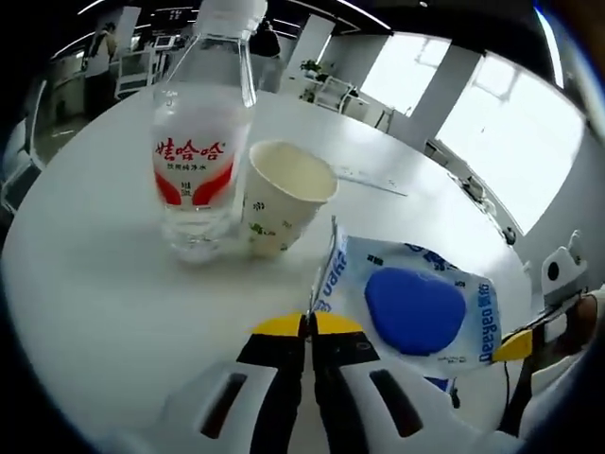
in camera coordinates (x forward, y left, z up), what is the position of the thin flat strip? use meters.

0.384, -0.131, 0.091

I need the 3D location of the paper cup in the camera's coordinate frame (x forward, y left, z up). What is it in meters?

0.114, 0.015, 0.017

